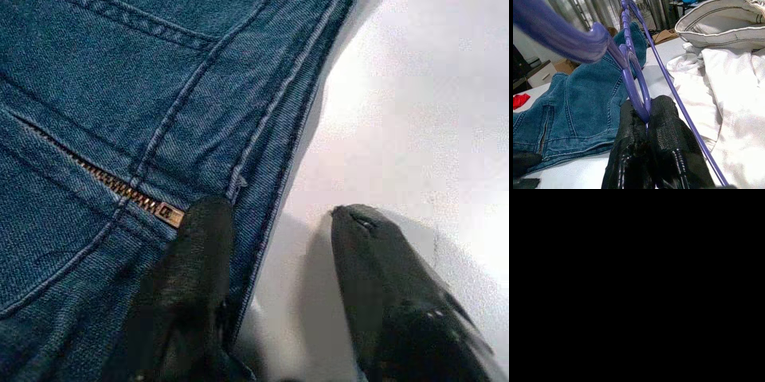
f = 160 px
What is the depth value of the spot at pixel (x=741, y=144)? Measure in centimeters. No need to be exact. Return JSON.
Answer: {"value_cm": 18}
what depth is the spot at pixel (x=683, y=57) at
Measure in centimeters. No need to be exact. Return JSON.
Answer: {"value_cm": 37}
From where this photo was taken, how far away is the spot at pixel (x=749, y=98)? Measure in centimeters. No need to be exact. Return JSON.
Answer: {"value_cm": 19}
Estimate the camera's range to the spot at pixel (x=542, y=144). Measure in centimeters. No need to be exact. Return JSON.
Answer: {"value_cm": 28}
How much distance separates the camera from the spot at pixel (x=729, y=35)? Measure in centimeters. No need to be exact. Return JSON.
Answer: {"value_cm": 24}
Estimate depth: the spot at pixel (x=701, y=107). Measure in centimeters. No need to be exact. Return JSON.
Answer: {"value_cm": 25}
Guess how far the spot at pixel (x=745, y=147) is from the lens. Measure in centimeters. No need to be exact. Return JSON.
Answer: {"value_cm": 17}
